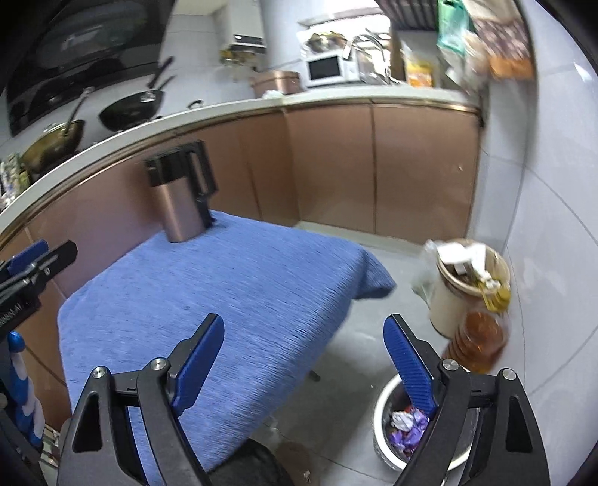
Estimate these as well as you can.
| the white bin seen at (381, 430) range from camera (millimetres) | 307 |
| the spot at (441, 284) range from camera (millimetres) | 636 |
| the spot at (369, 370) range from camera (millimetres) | 666 |
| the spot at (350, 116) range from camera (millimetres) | 854 |
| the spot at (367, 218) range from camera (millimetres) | 1112 |
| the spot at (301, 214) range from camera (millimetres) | 1329 |
